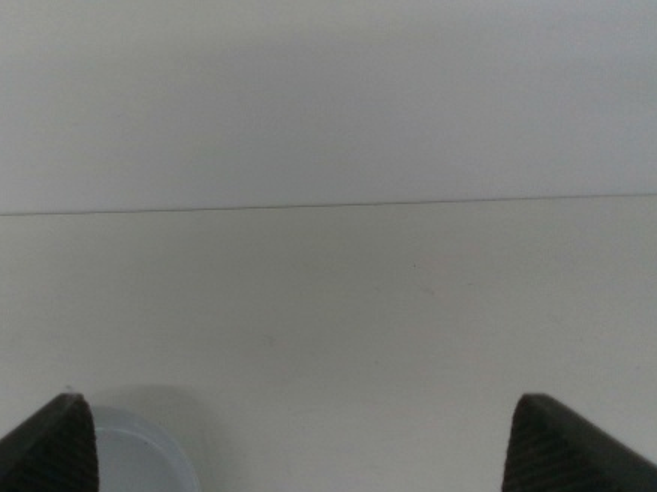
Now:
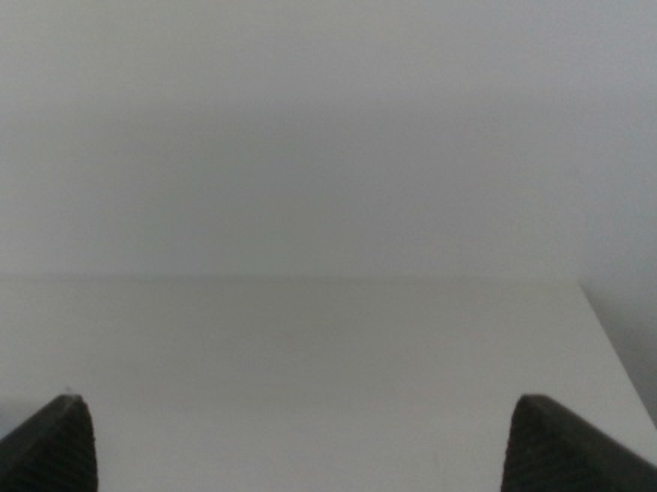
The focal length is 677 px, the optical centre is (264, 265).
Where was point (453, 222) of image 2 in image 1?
[634, 149]
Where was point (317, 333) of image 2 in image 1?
[469, 293]
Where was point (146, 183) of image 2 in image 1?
[265, 134]
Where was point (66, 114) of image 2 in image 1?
[168, 76]
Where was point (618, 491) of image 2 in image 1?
on the gripper
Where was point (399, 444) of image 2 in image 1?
hidden
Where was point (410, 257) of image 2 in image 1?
[576, 184]
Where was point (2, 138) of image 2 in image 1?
[103, 103]
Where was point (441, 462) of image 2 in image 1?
hidden
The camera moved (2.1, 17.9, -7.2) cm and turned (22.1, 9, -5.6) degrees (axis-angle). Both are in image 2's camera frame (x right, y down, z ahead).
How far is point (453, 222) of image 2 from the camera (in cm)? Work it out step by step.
In image 1: (634, 149)
Lens distortion: small
With the camera's turn undone = (634, 149) rotated by (-22.1, -9, 5.6) degrees = (507, 443)
Parallax in y = 443 - 222 = 221 px
Pixels from centre = 443 - 265 = 178 px
Depth = (focal length · move down - pixels from centre · move ahead) / parallax = (677 · 17.9 - 178 · (-7.2)) / 221 = (12118.3 - (-1281.6)) / 221 = 13399.9 / 221 = 60.6 cm
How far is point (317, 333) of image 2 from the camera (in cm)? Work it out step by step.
In image 1: (469, 293)
Lens distortion: small
With the camera's turn undone = (469, 293) rotated by (-22.1, -9, 5.6) degrees = (353, 584)
Parallax in y = 584 - 333 = 251 px
Pixels from centre = 584 - 265 = 319 px
Depth = (focal length · move down - pixels from centre · move ahead) / parallax = (677 · 17.9 - 319 · (-7.2)) / 251 = (12118.3 - (-2296.8)) / 251 = 14415.1 / 251 = 57.4 cm
